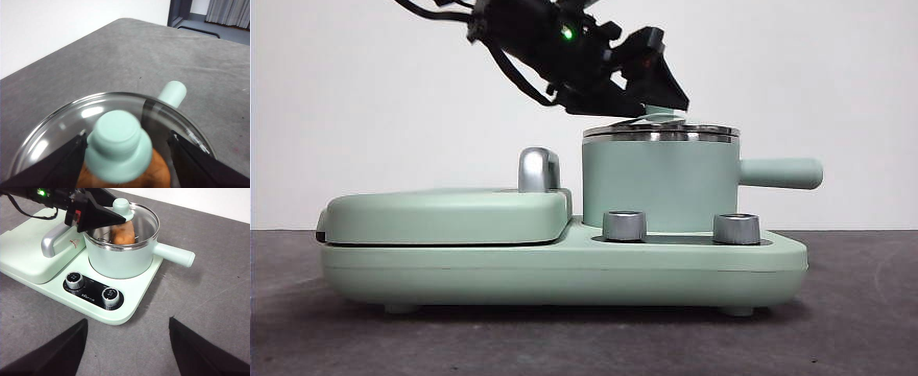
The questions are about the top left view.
Query: how far to the mint knob near (118, 146) from the fingertips
A rough figure will do. Say it as you would aloud.
Result: Two centimetres
